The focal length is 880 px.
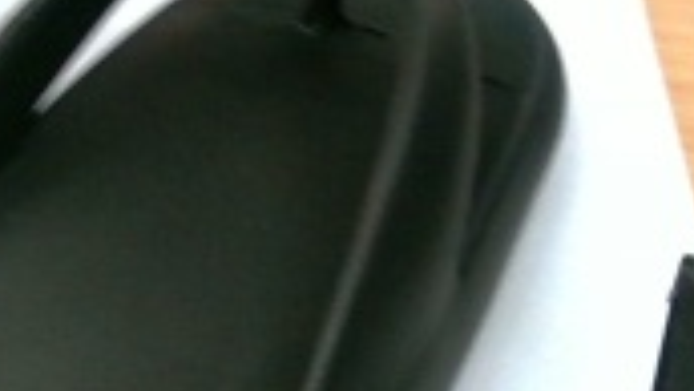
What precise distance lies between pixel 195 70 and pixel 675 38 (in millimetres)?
206

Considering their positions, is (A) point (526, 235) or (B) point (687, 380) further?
(A) point (526, 235)

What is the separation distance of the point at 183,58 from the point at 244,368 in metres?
0.110

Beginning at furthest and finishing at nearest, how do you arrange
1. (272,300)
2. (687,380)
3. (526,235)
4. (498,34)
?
(498,34) → (526,235) → (272,300) → (687,380)

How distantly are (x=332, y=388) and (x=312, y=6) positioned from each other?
0.509ft

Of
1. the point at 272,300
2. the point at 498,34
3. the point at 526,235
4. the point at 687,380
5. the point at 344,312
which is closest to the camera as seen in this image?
the point at 687,380

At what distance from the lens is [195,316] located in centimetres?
15.4

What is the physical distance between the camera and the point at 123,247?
0.168m

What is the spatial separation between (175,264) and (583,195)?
11.3cm

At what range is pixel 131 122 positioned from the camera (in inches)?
7.98

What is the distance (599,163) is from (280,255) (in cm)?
10.8

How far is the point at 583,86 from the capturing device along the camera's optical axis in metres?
0.277

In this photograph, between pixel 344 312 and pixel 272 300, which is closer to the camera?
pixel 344 312

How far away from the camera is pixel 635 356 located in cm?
18.5

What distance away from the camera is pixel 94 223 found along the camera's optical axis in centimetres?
17.3

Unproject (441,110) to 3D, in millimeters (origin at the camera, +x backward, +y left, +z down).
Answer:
(-155, -15, -14)

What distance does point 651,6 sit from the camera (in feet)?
1.236

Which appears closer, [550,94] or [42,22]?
[42,22]

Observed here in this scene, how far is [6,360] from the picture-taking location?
0.142 metres

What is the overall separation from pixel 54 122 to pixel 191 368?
84 millimetres

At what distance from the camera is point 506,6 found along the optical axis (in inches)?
10.25

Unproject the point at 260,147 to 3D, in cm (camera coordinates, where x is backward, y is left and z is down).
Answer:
(-20.1, 2.0, -1.1)

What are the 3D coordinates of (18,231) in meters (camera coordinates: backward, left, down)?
(-0.168, 0.066, 0.007)
